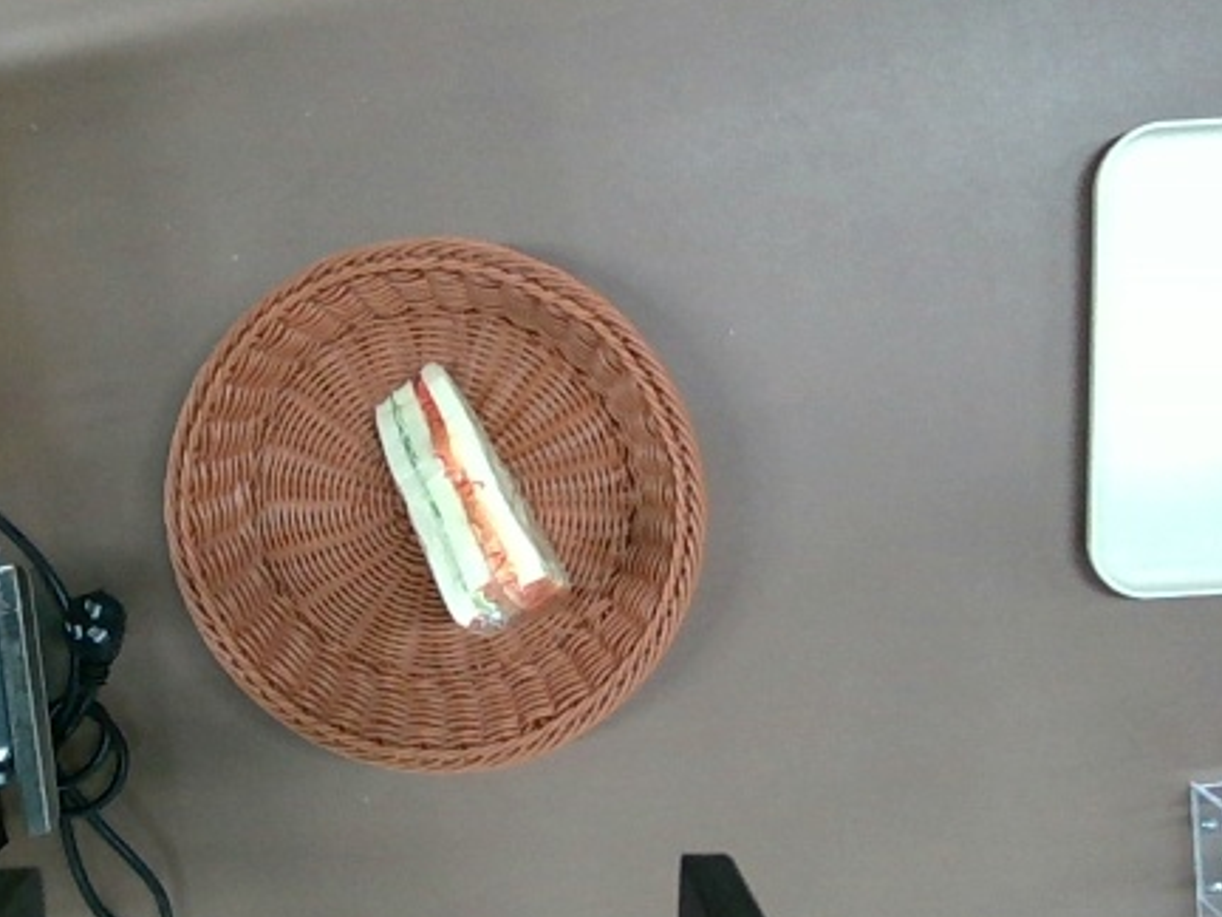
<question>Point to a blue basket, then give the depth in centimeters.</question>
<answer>I can't see the blue basket here.</answer>
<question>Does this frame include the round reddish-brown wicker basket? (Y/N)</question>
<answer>Y.</answer>
